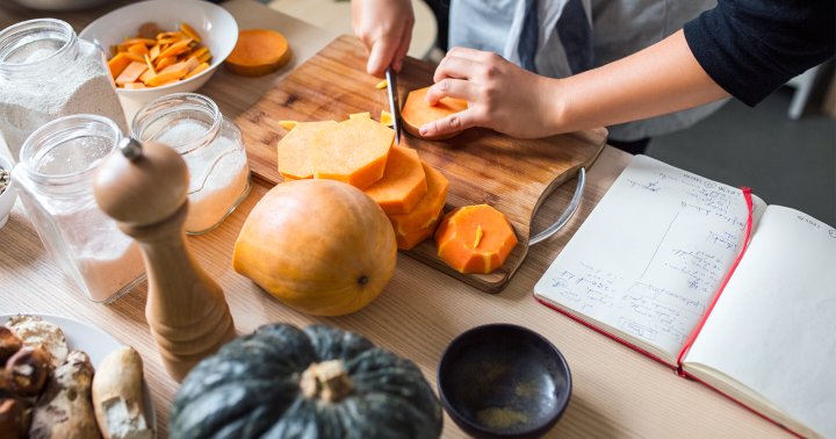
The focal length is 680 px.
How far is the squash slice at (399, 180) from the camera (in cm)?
91.7
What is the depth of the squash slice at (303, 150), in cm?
98.2
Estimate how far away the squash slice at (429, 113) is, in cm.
112.5
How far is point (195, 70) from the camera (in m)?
1.21
